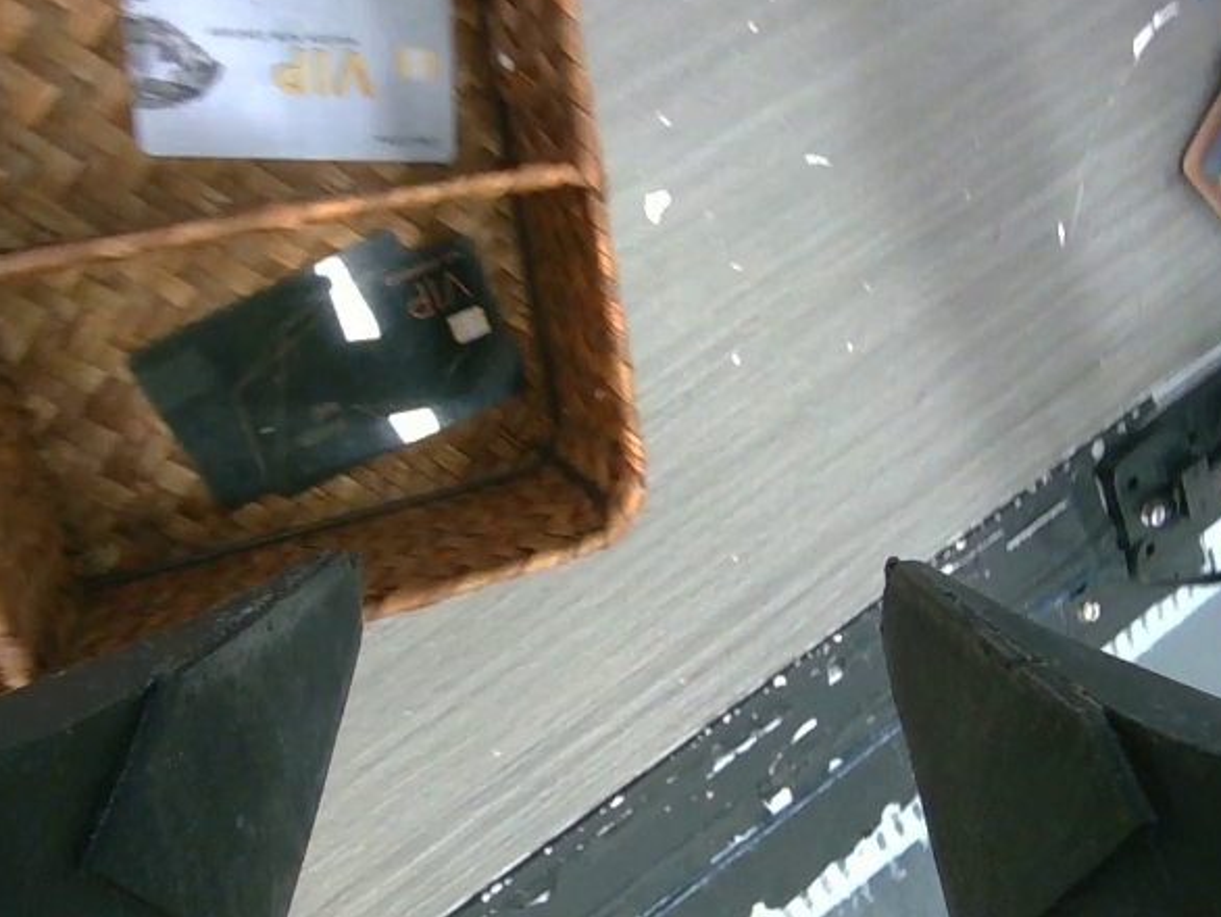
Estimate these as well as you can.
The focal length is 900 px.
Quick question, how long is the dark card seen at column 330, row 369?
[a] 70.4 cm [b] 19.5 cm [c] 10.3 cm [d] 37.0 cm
c
